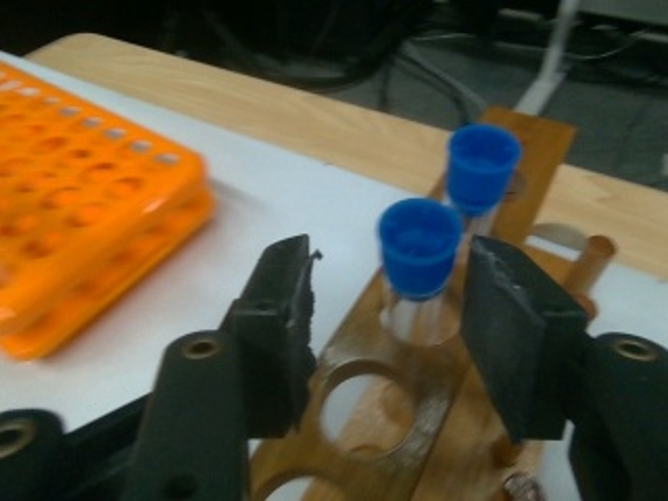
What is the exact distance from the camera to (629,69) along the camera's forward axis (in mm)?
1519

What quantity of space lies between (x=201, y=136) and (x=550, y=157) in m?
0.248

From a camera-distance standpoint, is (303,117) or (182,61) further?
(182,61)

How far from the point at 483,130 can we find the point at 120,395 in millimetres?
188

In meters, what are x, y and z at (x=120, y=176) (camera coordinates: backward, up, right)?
(-0.231, 0.037, -0.108)

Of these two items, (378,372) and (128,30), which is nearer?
(378,372)

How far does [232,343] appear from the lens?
71 mm

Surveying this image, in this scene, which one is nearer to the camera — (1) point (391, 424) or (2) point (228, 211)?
(1) point (391, 424)

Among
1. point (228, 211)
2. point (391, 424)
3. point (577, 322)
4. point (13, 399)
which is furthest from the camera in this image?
point (228, 211)

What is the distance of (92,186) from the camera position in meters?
0.226

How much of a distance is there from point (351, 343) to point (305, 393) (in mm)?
28

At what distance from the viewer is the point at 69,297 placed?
21.0 centimetres

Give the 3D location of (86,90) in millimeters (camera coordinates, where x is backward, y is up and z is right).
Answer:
(-385, 135, -209)

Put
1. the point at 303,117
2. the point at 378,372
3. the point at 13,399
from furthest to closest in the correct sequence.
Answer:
the point at 303,117 → the point at 13,399 → the point at 378,372

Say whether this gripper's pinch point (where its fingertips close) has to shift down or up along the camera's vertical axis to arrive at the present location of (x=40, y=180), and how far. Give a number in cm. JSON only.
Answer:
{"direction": "up", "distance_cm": 4.2}

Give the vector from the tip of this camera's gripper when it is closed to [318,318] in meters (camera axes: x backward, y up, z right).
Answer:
(-0.111, -0.027, -0.019)

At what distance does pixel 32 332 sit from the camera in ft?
0.663

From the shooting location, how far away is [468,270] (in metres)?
0.094

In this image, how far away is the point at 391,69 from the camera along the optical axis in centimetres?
162.2

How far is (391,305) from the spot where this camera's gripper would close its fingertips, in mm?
9

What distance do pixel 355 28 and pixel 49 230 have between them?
1410 mm

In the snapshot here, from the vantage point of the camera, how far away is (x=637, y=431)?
51mm

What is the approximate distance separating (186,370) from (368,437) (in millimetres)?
124

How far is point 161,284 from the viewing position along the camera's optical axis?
0.244 meters

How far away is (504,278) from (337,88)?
1.581 metres

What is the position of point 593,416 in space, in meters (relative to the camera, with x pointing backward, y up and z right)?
(-0.062, -0.023, 0.036)

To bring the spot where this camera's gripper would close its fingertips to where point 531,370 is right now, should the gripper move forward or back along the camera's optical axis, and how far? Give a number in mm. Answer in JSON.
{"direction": "back", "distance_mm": 42}
